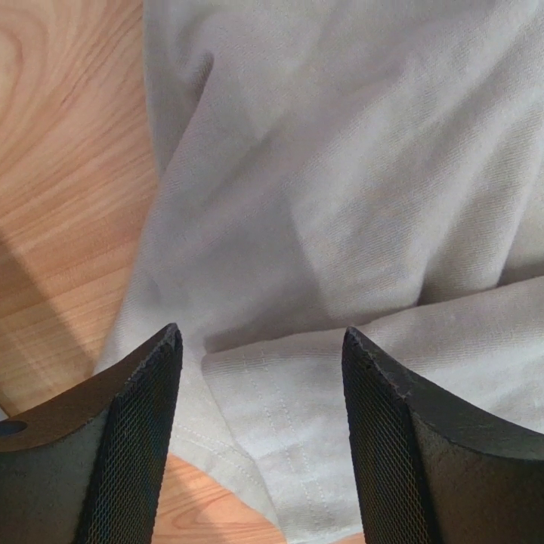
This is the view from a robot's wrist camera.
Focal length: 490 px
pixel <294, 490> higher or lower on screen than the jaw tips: Lower.
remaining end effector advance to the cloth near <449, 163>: 4 cm.
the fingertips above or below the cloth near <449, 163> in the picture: Below.
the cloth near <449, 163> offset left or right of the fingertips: 5 cm to the right.
